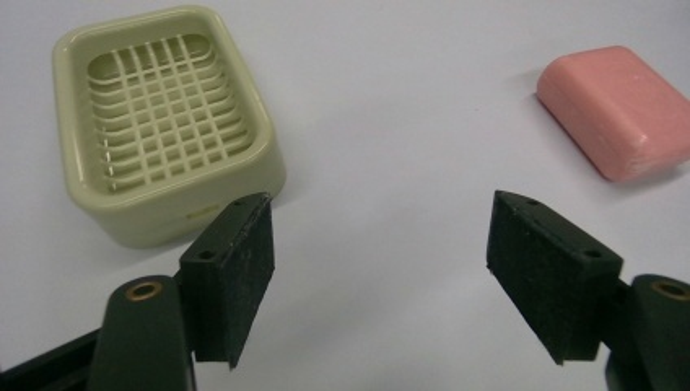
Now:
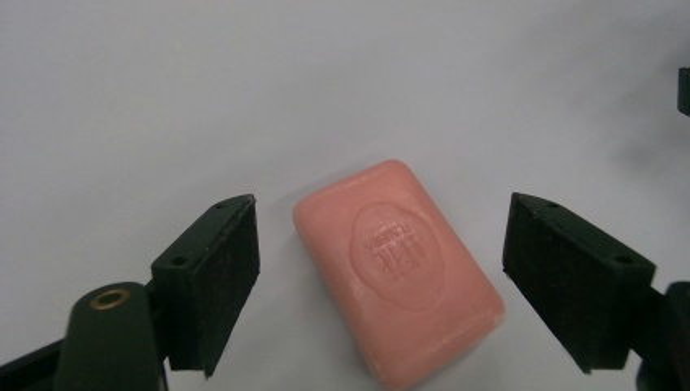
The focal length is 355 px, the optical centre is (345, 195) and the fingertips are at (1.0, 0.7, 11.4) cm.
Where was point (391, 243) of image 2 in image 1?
[630, 86]
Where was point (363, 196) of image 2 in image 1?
[602, 60]
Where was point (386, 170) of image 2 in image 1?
[614, 50]
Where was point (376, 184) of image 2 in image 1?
[610, 56]
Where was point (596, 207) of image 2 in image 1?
out of view
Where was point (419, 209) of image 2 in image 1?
[643, 72]
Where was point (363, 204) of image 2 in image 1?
[604, 65]
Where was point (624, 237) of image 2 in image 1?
out of view
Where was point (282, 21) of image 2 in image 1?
out of view
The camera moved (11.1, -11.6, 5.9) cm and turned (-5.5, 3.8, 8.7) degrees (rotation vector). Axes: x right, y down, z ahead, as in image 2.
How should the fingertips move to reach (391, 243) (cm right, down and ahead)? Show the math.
Match in image 1: (630, 86)
Lens distortion: small
Corrected for the turn = (630, 86) rotated by (5.5, -3.8, -8.7) degrees = (582, 13)
Shift in y = 13 - 243 = -230 px
Pixels from centre = 13 - 195 = -182 px
Depth = (focal length * move down - pixels from centre * move ahead) / shift = (355 * (-11.6) - (-182) * 5.9) / (-230) = (-4118 - (-1073.8)) / (-230) = -3044.2 / (-230) = 13.2 cm
Right of the camera = (x - centre x) * depth / focal length = (391 - 345) * 13.2 / 355 = 1.7 cm
Down from the camera = (y - centre y) * depth / focal length = (243 - 195) * 13.2 / 355 = 1.8 cm
From the fingertips = (right, down, depth) - fingertips = (1.7, 1.8, 13.2) - (1.0, 0.7, 11.4) = (0.7, 1.1, 1.8) cm
If I closed now, would that point be between the fingertips? no
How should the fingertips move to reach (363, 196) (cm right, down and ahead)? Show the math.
Match in image 1: (602, 60)
Lens distortion: small
Corrected for the turn = (602, 60) rotated by (5.5, -3.8, -8.7) degrees = (553, -10)
Shift in y = -10 - 196 = -206 px
Pixels from centre = -10 - 195 = -205 px
Depth = (focal length * move down - pixels from centre * move ahead) / shift = (355 * (-11.6) - (-205) * 5.9) / (-206) = (-4118 - (-1209.5)) / (-206) = -2908.5 / (-206) = 14.1 cm
Right of the camera = (x - centre x) * depth / focal length = (363 - 345) * 14.1 / 355 = 0.7 cm
Down from the camera = (y - centre y) * depth / focal length = (196 - 195) * 14.1 / 355 = 0.0 cm
From the fingertips = (right, down, depth) - fingertips = (0.7, 0.0, 14.1) - (1.0, 0.7, 11.4) = (-0.3, -0.7, 2.7) cm
If I closed now, would that point be between the fingertips? no
